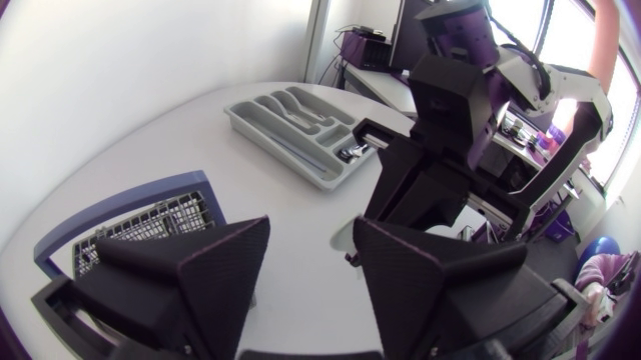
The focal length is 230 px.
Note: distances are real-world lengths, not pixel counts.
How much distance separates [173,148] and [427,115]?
550 mm

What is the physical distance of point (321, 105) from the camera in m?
0.700

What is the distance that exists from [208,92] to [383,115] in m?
0.662

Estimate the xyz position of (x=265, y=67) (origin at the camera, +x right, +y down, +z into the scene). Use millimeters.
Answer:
(-214, -455, 996)

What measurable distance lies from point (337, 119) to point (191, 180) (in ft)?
1.839

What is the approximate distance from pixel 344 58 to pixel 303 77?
20.64 inches

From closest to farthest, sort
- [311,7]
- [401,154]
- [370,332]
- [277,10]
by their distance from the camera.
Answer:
[401,154] → [370,332] → [311,7] → [277,10]

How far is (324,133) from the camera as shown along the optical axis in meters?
0.560

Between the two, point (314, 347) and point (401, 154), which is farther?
point (314, 347)

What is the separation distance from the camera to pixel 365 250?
0.089 metres

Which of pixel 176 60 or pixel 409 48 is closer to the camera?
pixel 176 60

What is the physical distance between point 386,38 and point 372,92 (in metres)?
0.416

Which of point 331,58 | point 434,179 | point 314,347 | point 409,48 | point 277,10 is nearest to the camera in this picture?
point 434,179

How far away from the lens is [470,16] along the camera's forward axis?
0.104m

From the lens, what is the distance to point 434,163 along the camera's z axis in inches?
5.40

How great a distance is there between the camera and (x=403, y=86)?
46.58 inches

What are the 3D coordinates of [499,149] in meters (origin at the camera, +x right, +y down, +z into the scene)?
(1.794, -0.131, 1.615)

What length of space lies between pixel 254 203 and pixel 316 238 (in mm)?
134

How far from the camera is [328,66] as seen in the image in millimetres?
1409

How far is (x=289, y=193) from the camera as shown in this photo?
1.487ft

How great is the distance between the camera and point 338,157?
1.815ft

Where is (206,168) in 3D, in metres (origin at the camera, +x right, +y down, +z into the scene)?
(-0.230, 0.012, 0.464)
